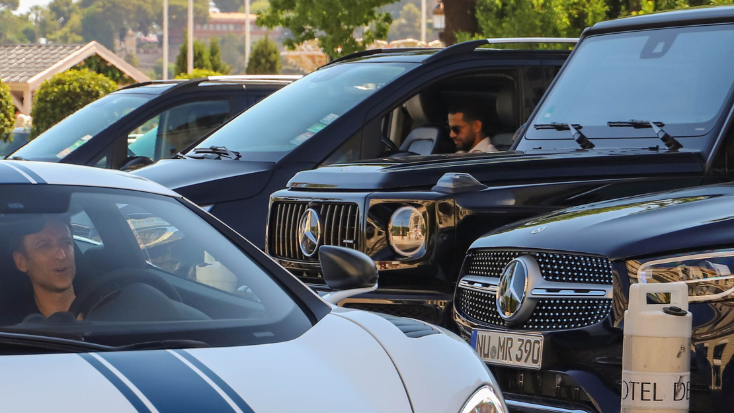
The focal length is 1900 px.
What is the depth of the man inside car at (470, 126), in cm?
1125.0
